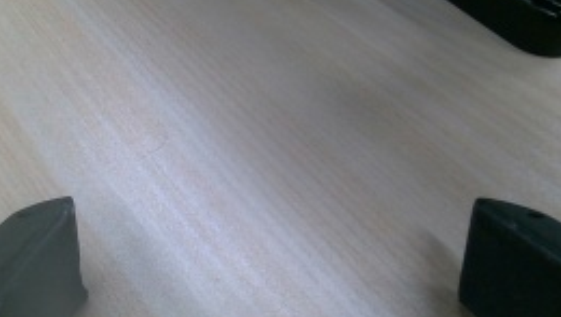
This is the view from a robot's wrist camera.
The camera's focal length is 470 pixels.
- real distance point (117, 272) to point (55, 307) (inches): 1.1
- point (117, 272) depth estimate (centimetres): 9.9
